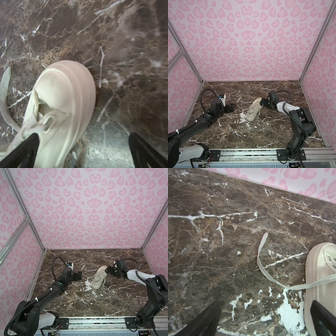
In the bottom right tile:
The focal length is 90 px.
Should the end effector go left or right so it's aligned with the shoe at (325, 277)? The shoe at (325, 277)? right.
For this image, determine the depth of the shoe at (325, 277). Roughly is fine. I'd estimate 21 cm.
